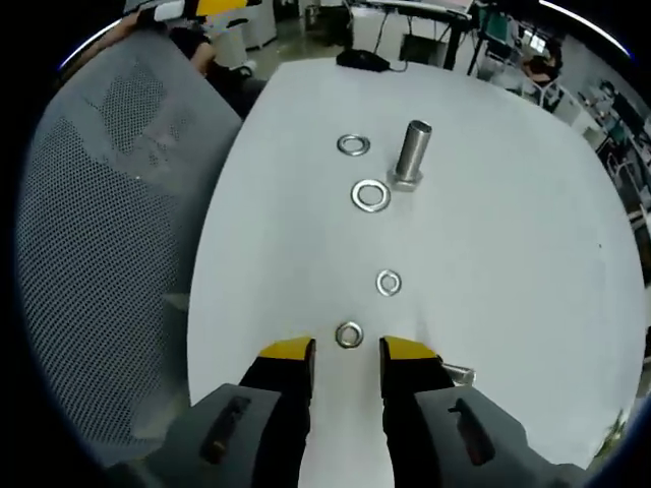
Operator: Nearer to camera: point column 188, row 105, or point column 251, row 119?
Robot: point column 188, row 105
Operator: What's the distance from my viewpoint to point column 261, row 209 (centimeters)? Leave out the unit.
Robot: 18.9
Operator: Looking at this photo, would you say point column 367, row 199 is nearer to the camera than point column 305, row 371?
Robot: No
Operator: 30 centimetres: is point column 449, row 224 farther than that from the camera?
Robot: No
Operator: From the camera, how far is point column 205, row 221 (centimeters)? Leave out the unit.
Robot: 18.8
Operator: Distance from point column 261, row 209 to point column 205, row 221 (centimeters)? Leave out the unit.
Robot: 6.4
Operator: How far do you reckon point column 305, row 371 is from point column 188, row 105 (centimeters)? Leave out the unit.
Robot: 29.4
